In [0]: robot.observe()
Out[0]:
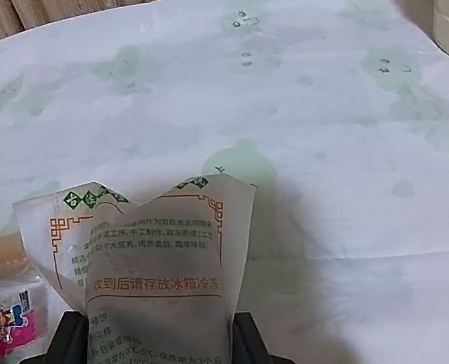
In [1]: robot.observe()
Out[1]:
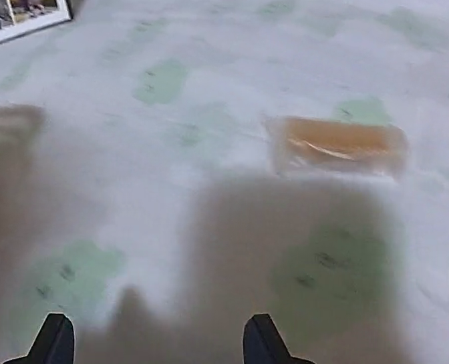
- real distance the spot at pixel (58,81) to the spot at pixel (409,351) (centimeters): 34.5
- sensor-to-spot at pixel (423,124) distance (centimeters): 23.3
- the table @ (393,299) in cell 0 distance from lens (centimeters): 15.4
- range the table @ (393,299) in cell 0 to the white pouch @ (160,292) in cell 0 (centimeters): 10.0
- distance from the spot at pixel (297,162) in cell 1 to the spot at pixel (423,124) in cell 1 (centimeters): 9.0
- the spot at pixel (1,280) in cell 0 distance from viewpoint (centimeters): 19.4
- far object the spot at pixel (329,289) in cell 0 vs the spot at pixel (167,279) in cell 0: spot at pixel (329,289) in cell 0
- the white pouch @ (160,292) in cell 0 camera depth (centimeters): 11.1
